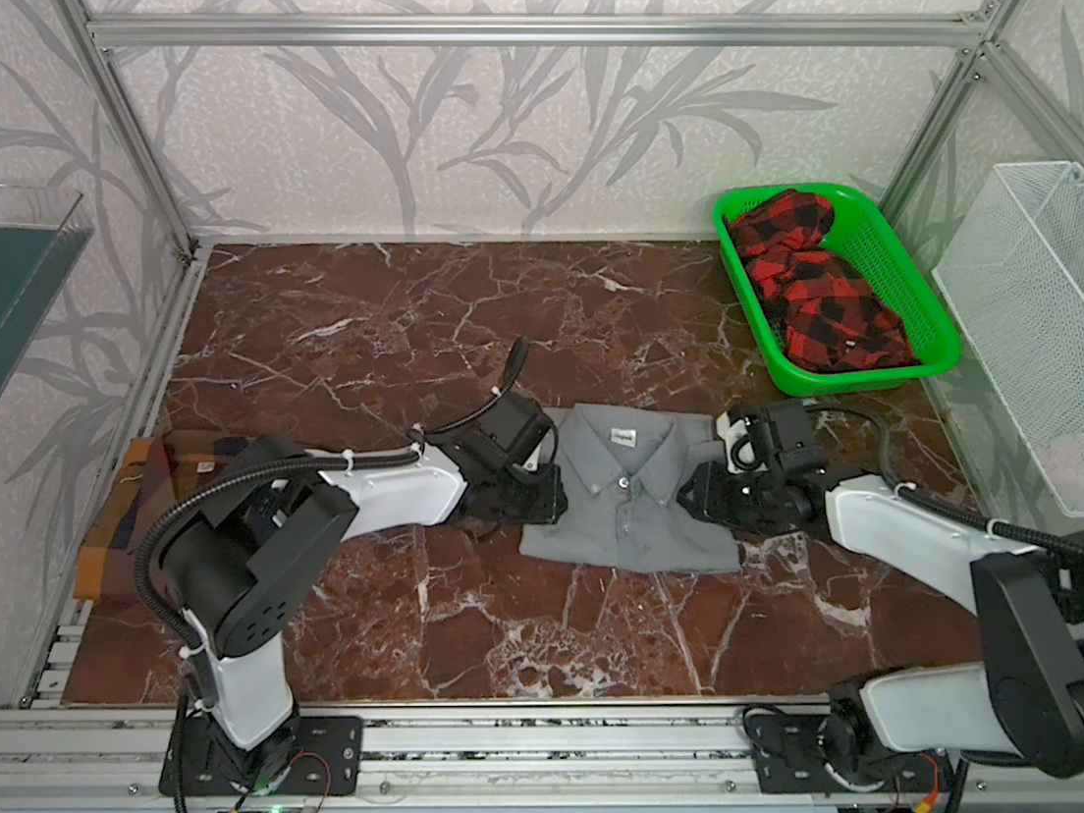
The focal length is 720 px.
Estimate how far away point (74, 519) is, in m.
0.974
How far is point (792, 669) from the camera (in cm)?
82.0
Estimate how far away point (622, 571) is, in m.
0.881
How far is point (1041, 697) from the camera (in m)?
0.438
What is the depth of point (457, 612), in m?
0.859
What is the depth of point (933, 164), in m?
1.128
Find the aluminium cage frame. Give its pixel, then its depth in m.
(108, 33), 0.962 m
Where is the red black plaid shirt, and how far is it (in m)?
(826, 316), 1.067 m
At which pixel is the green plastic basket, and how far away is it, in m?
(859, 236), 1.182 m
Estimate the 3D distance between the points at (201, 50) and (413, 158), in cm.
34.1
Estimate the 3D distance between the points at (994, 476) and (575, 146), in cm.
76.1
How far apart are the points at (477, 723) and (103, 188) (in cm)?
87.7
